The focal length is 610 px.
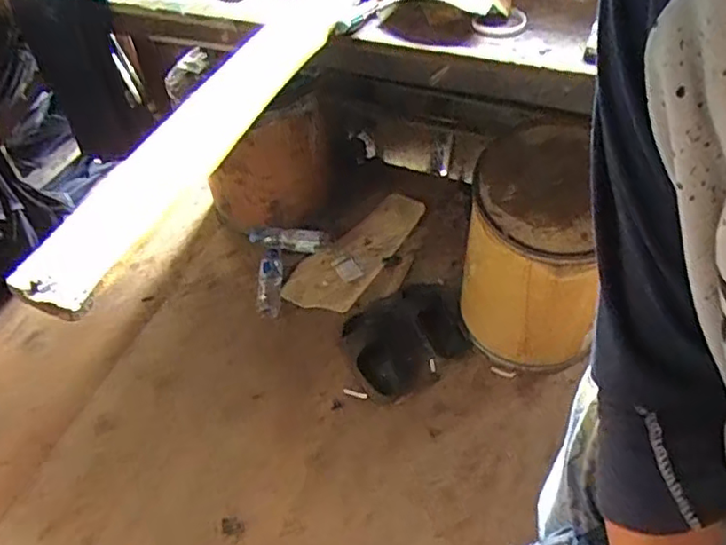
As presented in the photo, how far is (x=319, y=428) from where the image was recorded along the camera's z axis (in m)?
1.408

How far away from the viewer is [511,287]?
1.406 meters

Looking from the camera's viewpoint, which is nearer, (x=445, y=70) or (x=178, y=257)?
(x=445, y=70)

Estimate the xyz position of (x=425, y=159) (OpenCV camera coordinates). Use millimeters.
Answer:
(198, -359, 1943)

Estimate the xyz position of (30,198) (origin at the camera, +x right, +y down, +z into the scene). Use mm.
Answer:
(-860, -192, 1587)

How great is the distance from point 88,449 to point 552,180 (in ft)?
3.832

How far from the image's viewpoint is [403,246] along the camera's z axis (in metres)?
1.730

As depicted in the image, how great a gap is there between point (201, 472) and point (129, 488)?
0.536 ft

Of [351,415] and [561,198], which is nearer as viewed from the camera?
[561,198]

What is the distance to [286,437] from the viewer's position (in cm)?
139.1

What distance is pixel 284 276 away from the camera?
166.0cm

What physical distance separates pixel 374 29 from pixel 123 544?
112.8cm

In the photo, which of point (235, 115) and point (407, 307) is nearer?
point (235, 115)

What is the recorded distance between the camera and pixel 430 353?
149.4 centimetres

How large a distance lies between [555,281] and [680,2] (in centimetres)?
103.6

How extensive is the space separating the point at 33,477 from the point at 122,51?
106.7 centimetres

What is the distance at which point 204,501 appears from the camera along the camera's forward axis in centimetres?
129.6

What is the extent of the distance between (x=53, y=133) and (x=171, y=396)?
788 millimetres

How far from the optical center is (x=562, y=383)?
1444 mm

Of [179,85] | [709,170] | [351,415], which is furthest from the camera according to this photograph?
[179,85]

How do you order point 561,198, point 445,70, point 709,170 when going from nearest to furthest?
point 709,170 < point 445,70 < point 561,198

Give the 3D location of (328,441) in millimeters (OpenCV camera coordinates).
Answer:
(-77, 381, 1382)

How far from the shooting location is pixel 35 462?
142.7 cm
